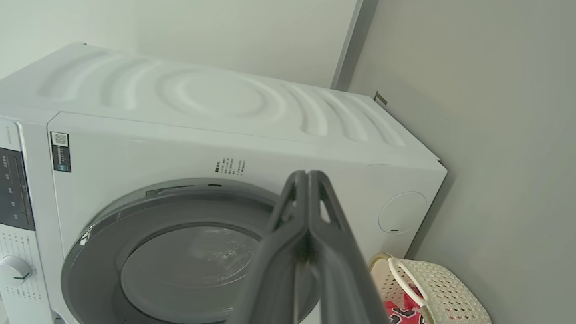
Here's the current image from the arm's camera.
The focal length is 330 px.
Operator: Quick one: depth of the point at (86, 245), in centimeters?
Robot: 48.7 cm.
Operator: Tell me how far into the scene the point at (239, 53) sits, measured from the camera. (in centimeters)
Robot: 107.2 cm.
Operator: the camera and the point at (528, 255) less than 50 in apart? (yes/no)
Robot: Yes.
